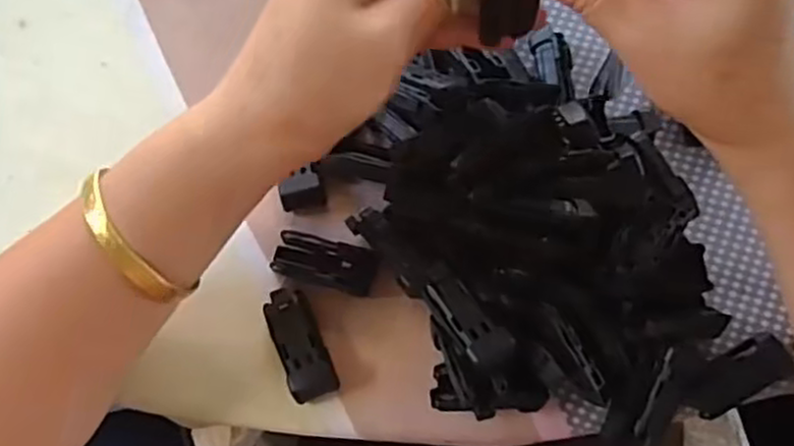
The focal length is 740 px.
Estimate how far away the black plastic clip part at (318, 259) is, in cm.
33.3
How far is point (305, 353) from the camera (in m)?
0.32
